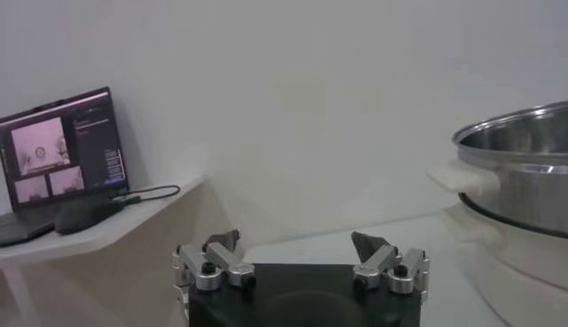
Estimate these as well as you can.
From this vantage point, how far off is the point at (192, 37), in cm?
67.7 cm, roughly.

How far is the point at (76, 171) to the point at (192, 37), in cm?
About 44.3 cm, straight-line.

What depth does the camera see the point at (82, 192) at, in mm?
Roughly 730 mm.

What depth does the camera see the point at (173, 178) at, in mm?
It's 735 mm away.

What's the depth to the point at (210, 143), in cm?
It's about 70.7 cm away.

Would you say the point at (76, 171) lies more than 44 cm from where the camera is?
yes

